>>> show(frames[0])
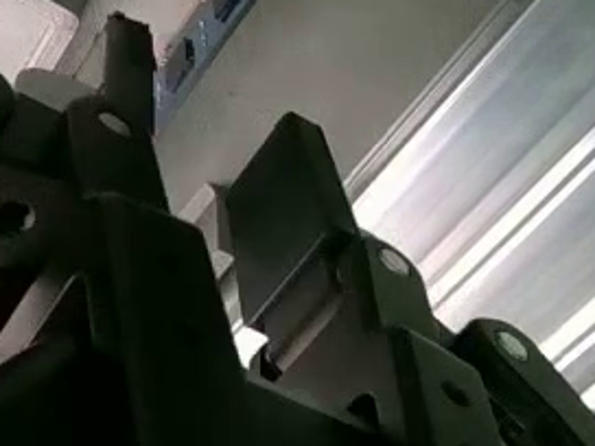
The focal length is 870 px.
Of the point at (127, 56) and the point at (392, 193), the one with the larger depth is the point at (392, 193).
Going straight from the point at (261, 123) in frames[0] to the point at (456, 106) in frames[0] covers four centimetres.
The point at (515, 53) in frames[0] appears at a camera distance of twenty centimetres.
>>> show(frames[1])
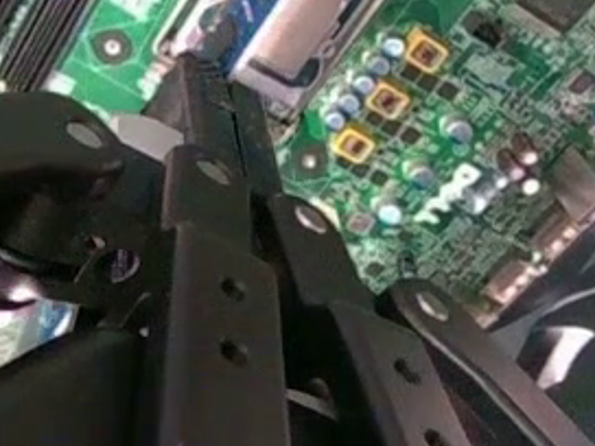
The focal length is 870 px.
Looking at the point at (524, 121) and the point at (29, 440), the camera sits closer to the point at (29, 440).
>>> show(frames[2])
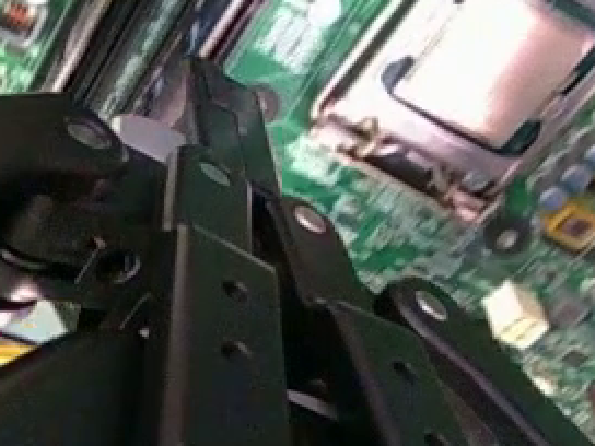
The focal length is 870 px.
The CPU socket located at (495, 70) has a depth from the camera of twenty centimetres.
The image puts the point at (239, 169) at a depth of fourteen centimetres.
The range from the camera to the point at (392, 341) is ten centimetres.
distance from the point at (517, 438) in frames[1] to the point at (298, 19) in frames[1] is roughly seventeen centimetres
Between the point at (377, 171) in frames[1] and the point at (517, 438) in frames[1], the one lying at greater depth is the point at (377, 171) in frames[1].
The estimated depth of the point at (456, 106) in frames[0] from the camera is twenty-one centimetres.
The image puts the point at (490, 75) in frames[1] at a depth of twenty-eight centimetres.
